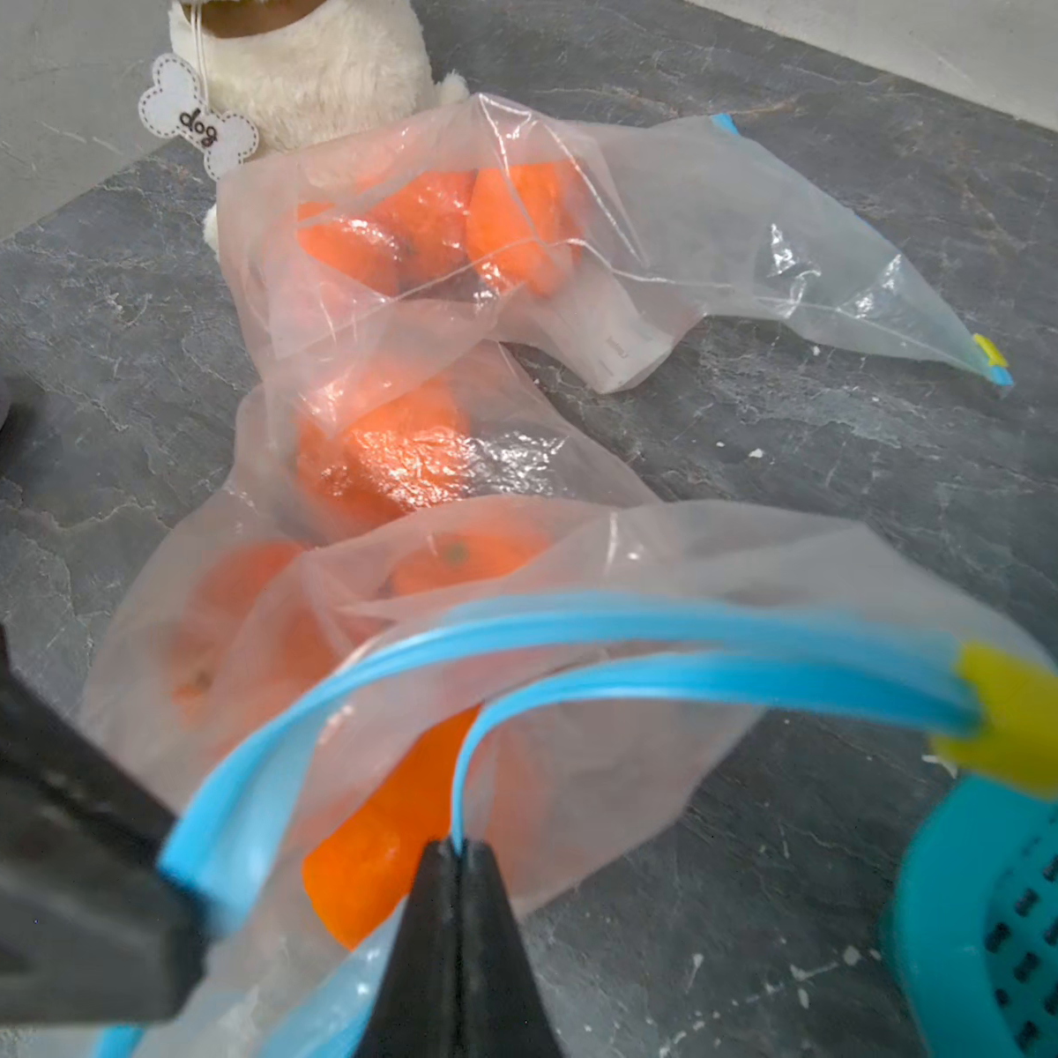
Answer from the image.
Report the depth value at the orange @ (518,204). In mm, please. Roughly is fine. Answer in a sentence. The orange @ (518,204) sits about 292 millimeters away.
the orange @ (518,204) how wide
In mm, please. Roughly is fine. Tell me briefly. roughly 56 millimeters
